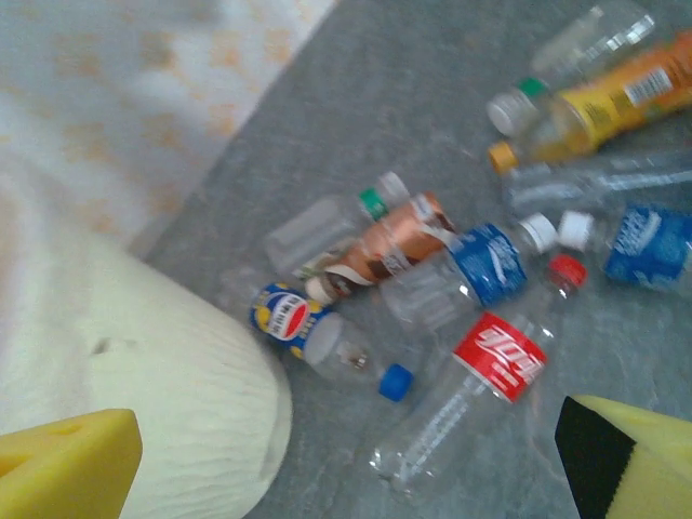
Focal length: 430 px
**Question:** Work out whether point x=80, y=16 or point x=114, y=230 is the more distant one. Answer in JSON.
**Answer:** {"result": "point x=114, y=230"}

**Question:** Which is further off, point x=148, y=458 or point x=309, y=216? Answer in JSON.
**Answer:** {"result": "point x=309, y=216"}

**Question:** depth from camera for point x=193, y=115
Give it in mm. A rough figure will do. Answer in JSON.
**Answer:** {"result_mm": 582}

**Question:** How far is point x=282, y=204 from where the picture was taken in mm? A rough figure will do. Answer in JSON.
**Answer:** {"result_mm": 553}

**Question:** distance camera point x=500, y=367
Give it in mm. A rough figure will do. Answer in JSON.
**Answer:** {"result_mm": 326}

**Question:** Measure how far point x=148, y=458 and point x=282, y=204 are from each other. Give it in mm. A rough figure will do. Answer in JSON.
**Answer:** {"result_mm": 363}

**Question:** Please determine how far apart point x=500, y=367 and point x=80, y=16 are. Give it in mm. A rough figure will do. Answer in JSON.
**Answer:** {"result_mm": 533}

